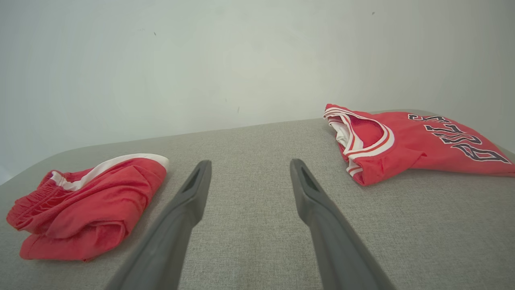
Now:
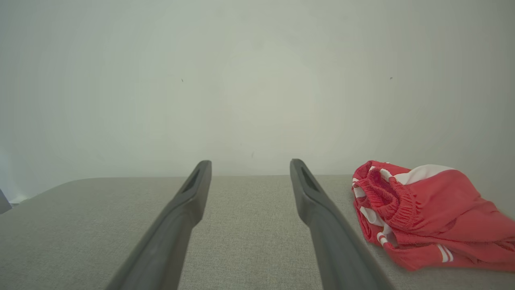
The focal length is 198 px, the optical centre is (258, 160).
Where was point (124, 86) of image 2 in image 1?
[93, 46]
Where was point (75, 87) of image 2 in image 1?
[41, 53]
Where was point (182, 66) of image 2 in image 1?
[152, 15]
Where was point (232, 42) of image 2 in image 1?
out of view
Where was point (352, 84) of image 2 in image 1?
[334, 21]
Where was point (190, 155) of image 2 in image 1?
[175, 115]
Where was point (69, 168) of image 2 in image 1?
[54, 142]
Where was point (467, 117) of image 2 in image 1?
[450, 50]
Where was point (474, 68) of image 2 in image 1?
out of view
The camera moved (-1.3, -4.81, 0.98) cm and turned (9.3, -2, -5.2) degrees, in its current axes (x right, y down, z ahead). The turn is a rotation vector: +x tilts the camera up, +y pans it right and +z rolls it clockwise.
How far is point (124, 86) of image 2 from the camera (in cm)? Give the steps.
In image 1: (93, 46)
Lens distortion: too large to triangulate
Depth ≈ 61.5 cm
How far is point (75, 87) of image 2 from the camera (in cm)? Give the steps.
In image 1: (41, 53)
Lens distortion: too large to triangulate
Depth ≈ 63.4 cm
